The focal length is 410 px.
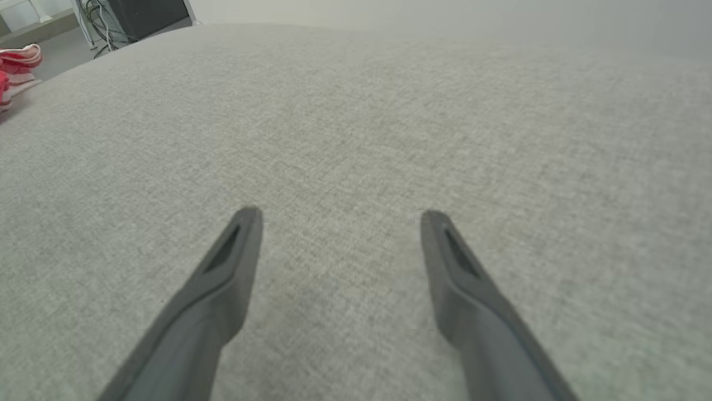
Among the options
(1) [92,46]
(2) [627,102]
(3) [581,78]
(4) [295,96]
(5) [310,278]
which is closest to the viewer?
(5) [310,278]

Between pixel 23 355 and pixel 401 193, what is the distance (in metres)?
0.125

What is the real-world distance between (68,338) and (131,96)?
20.1cm

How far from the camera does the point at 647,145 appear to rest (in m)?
0.138

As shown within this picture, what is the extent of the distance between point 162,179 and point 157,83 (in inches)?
5.65

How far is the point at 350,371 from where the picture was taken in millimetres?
92

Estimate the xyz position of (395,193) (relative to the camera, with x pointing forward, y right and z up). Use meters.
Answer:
(0.139, 0.013, 0.003)

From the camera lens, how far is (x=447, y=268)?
0.087m

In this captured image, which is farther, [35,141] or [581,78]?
[35,141]

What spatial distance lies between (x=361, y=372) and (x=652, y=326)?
6.5 cm

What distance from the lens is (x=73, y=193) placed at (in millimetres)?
179

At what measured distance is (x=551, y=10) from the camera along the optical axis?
0.478 metres

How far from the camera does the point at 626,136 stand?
144mm

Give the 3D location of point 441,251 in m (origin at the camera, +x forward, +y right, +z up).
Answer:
(0.092, 0.019, -0.011)

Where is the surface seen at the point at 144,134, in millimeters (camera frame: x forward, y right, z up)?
(214, -114, 36)

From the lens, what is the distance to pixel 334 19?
681mm

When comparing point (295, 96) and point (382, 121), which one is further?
point (295, 96)

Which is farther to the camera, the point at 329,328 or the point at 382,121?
the point at 382,121

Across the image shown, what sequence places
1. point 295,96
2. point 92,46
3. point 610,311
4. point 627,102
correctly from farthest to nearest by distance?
point 92,46, point 295,96, point 627,102, point 610,311

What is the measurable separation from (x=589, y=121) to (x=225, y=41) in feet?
0.996

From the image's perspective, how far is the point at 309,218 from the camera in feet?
0.445

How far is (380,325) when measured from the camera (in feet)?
0.330

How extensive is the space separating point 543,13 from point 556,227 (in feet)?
1.539
